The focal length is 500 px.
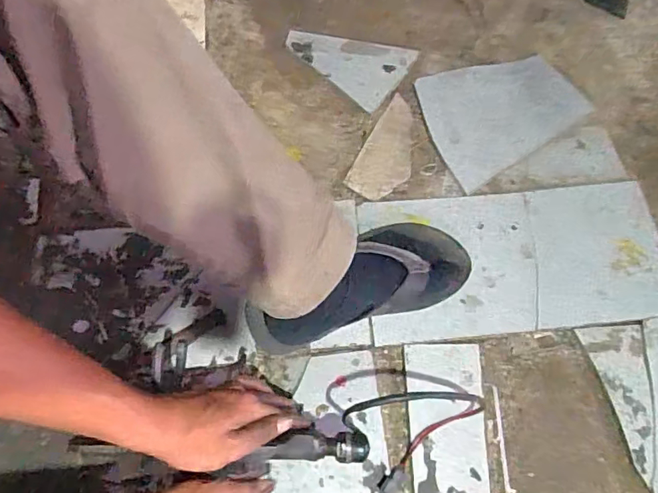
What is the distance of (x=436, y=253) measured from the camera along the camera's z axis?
1.983 feet

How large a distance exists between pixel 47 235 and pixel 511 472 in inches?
24.44

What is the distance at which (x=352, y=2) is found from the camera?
2.569ft

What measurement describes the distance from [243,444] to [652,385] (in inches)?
18.27

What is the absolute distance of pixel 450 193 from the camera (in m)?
0.67

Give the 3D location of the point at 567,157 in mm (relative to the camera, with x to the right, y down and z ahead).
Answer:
(323, -121, 678)

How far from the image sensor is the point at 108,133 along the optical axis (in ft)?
1.01

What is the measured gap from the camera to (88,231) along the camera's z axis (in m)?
0.64

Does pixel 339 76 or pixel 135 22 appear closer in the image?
pixel 135 22

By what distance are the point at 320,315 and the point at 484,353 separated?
0.21 metres

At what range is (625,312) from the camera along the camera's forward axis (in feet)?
1.97

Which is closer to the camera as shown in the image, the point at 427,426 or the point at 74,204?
the point at 427,426

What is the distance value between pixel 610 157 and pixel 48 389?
0.70m

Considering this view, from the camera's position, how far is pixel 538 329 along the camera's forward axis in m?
0.60

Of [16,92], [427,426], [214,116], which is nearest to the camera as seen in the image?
[16,92]

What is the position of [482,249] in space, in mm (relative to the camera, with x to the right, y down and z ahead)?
(194, 4, 632)

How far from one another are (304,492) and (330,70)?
562 millimetres

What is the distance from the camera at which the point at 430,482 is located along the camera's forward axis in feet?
1.77

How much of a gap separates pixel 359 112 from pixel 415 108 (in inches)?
3.19

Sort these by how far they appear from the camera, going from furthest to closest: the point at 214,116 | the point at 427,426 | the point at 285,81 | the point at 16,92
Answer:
the point at 285,81, the point at 427,426, the point at 214,116, the point at 16,92

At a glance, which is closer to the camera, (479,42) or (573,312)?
(573,312)

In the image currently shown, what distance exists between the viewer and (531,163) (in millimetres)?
677

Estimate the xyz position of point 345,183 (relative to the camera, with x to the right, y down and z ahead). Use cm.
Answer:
(2.3, -8.5, 67.9)
